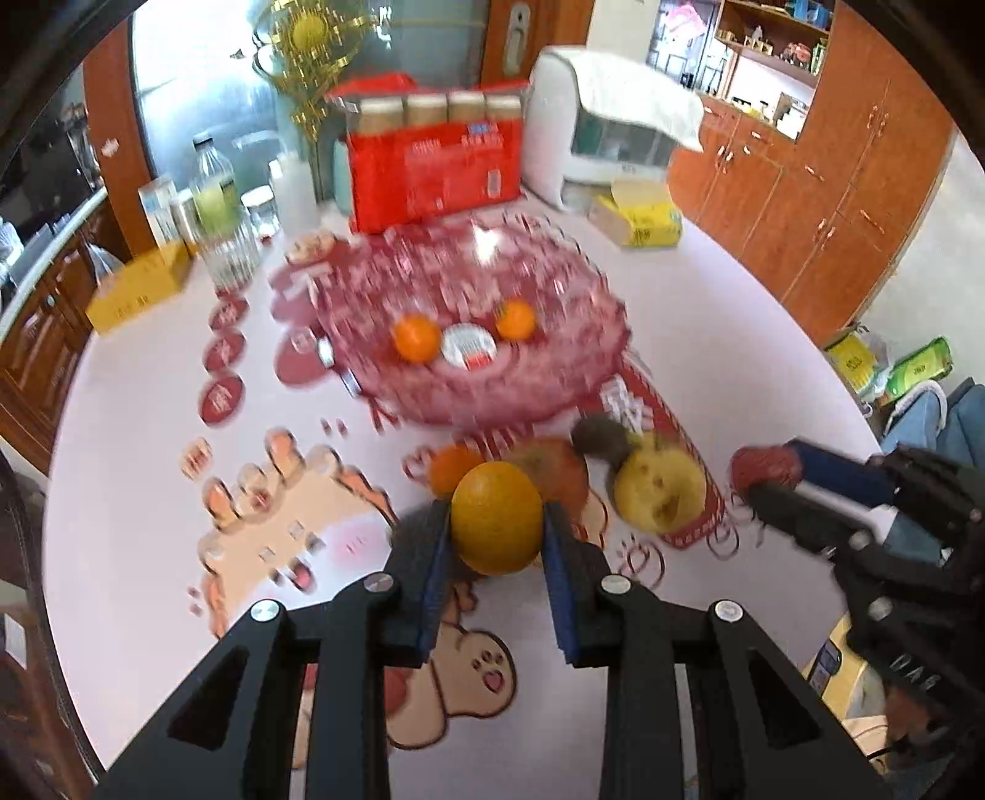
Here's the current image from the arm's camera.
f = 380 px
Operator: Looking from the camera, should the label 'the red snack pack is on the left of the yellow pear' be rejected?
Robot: no
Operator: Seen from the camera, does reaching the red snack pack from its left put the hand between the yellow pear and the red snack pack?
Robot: no
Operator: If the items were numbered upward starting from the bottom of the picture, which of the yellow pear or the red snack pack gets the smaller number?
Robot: the yellow pear
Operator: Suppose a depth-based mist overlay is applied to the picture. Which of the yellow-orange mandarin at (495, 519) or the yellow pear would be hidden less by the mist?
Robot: the yellow-orange mandarin
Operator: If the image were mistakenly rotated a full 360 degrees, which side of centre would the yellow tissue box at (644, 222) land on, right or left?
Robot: right
